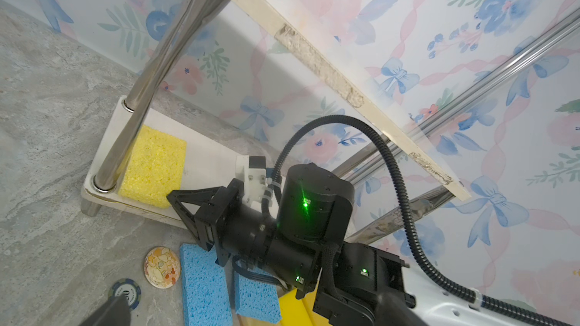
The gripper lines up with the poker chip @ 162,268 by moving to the left.
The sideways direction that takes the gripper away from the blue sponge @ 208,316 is right.
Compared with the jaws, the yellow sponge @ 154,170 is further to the left in the image.
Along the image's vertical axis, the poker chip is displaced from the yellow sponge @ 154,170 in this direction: down.
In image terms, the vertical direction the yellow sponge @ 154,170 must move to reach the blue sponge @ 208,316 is down.
